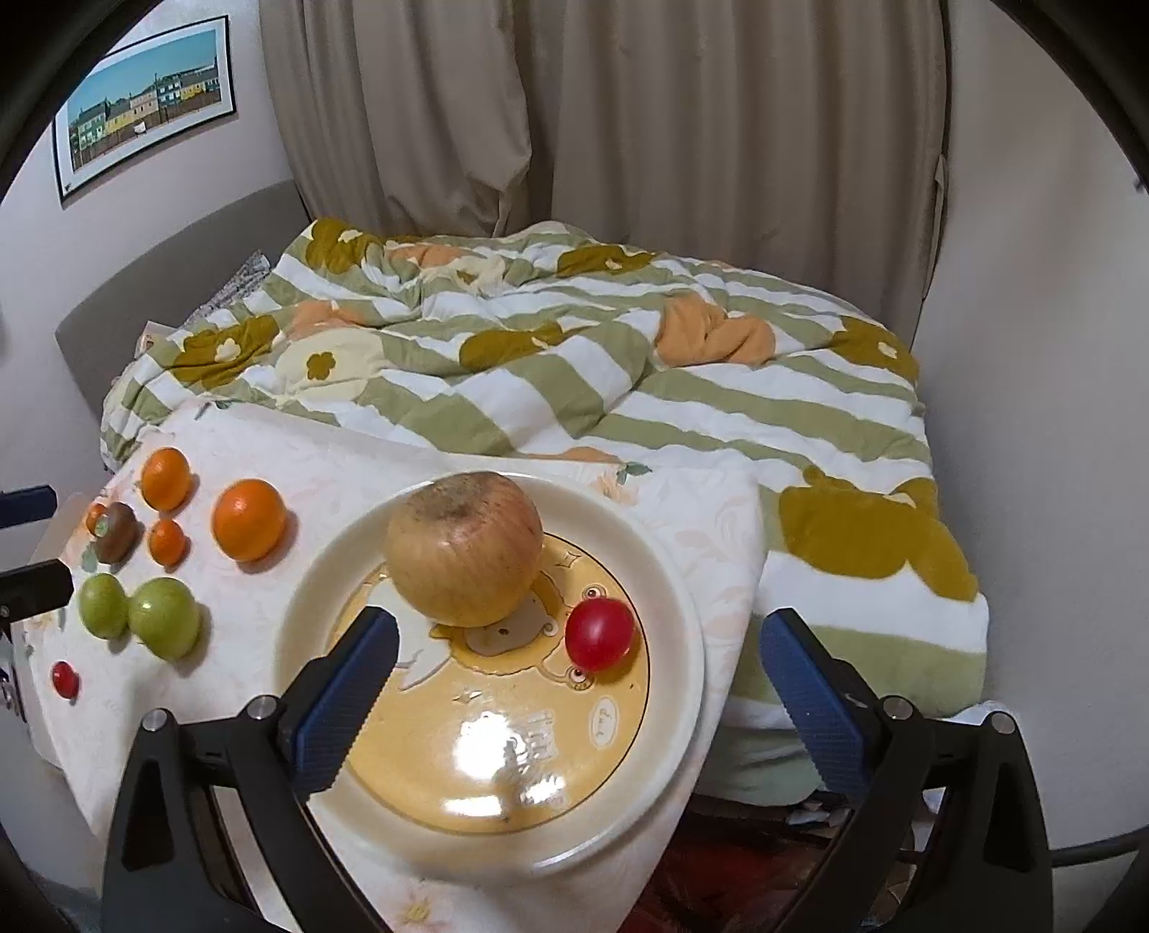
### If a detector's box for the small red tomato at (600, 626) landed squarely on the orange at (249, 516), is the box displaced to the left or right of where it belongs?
Left

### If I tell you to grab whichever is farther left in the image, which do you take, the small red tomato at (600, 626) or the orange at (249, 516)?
The orange

